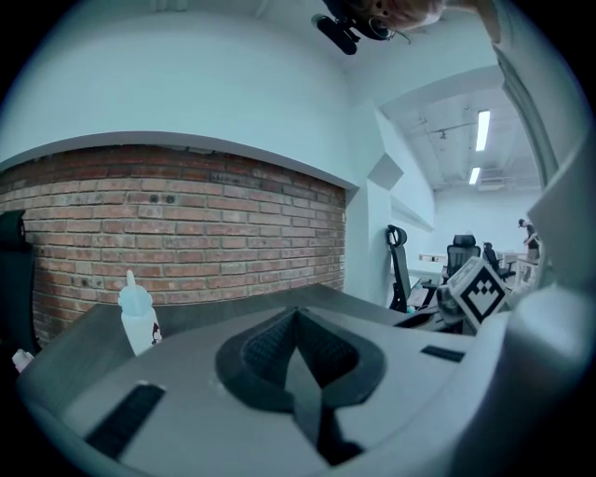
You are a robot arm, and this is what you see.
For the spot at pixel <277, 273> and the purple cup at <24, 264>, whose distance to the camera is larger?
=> I don't see a purple cup.
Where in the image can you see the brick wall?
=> <186, 214>
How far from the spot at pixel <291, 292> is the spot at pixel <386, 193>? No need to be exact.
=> Approximately 104 cm.
